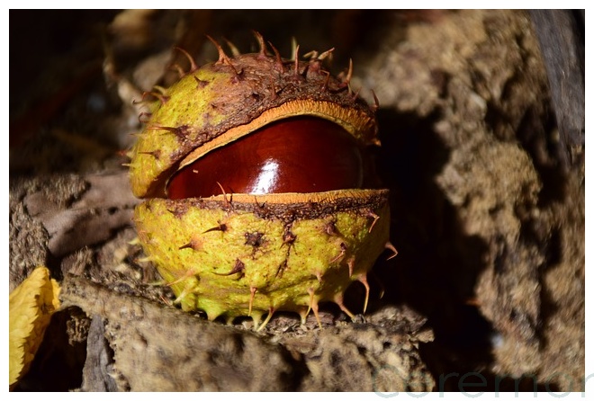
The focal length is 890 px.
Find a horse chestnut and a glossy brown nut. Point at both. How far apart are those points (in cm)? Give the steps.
Horse chestnut: at (259, 187), depth: about 18.0 cm
Glossy brown nut: at (277, 163), depth: about 18.2 cm
Offset in the image plane: about 0.6 cm
Depth offset = 18.2 - 18.0 = 0.2 cm
Straight-line distance = sqrt(offset in the image plane^2 + depth offset^2) = sqrt(0.6^2 + 0.2^2) = 0.6 cm
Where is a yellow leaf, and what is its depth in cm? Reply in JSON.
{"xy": [29, 319], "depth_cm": 19.0}
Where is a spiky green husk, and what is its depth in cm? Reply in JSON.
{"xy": [264, 249], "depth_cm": 17.7}
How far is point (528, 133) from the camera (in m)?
0.232
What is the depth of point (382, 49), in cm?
23.2
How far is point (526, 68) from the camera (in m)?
0.231
